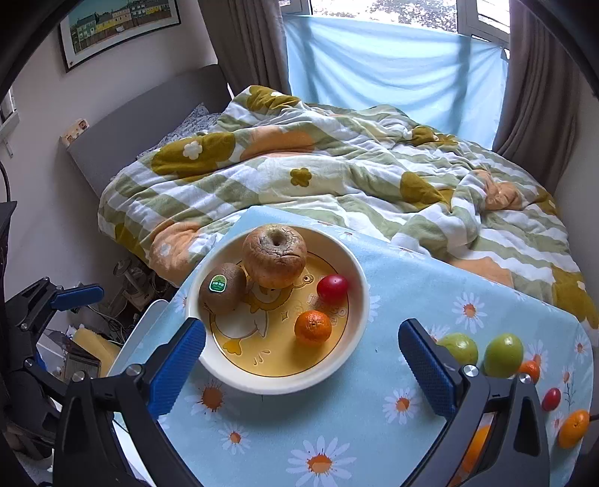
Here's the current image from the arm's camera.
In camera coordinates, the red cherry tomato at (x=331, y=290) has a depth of 23.5 cm.
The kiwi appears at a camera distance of 23.4 cm.
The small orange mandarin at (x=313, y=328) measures 3.5 cm across.
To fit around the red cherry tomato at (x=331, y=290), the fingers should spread 3.3 cm.
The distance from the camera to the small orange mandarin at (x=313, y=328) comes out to 20.5 cm.
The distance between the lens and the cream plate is 22.7 cm.
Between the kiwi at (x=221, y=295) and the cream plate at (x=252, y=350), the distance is 6.8 cm.
